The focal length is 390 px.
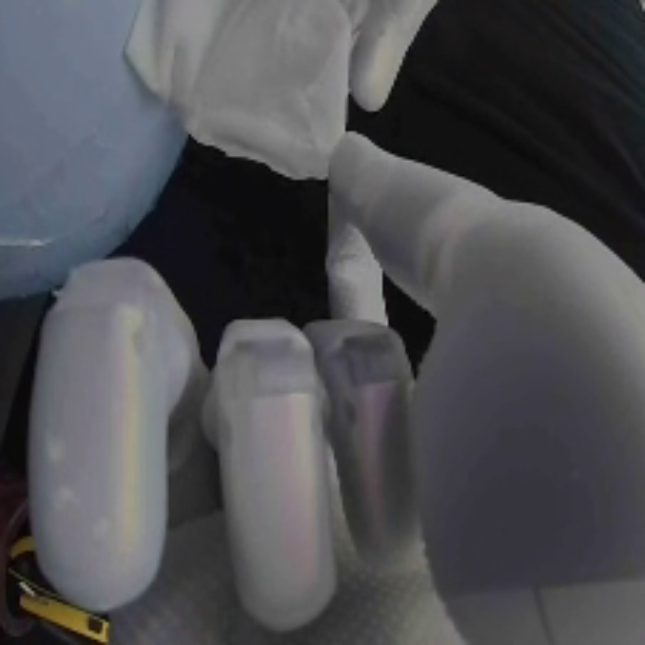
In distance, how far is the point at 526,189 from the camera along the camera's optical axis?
935mm

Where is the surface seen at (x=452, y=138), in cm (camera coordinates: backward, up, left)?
(-91.2, 38.7, -32.6)

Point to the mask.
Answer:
[241, 29]

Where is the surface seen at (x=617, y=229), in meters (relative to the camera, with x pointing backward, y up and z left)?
(-0.980, 0.237, -0.949)

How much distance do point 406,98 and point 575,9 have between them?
1.100 m

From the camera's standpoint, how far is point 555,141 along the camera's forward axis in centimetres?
99.3

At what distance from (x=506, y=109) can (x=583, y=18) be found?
2.737 feet

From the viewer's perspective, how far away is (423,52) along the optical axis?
942mm

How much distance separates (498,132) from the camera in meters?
0.952

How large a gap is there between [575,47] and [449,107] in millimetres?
777

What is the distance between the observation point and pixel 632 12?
136.1cm

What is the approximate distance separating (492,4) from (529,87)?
0.302 metres

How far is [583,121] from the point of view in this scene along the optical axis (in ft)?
3.419

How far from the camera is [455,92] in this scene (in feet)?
3.100

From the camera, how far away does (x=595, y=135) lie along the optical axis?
1.043m
